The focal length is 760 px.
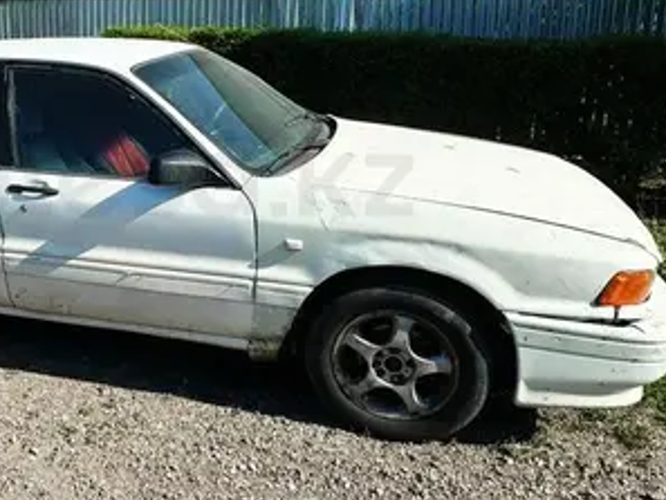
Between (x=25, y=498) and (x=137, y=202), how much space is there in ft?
4.08

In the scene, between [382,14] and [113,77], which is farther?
[382,14]

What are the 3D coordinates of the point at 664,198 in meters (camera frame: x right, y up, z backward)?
(2.54, 0.46, -6.89)

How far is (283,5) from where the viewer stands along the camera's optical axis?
8.70 m

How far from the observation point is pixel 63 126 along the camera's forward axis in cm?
331

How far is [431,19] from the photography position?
27.8 feet

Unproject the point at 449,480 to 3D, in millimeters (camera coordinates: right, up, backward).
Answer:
(381, -827, -3038)

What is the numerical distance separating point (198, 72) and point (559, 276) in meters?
1.86

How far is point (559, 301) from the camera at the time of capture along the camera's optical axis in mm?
3070

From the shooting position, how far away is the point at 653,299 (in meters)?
3.23

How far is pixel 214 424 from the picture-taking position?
3231 mm

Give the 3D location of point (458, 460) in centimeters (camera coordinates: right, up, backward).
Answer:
(43, -79, -317)

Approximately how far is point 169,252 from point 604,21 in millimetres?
6198

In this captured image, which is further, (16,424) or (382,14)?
(382,14)

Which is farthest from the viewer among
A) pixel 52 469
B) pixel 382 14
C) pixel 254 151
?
pixel 382 14

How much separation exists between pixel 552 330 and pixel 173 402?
1558 mm

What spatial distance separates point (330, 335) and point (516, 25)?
6.01 metres

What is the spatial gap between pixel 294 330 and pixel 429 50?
396cm

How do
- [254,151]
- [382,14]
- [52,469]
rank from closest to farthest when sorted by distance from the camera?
[52,469]
[254,151]
[382,14]

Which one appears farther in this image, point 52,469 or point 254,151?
point 254,151

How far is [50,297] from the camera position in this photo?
3.37 m

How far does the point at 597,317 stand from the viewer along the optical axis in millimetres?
3089

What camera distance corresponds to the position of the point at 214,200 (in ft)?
10.2
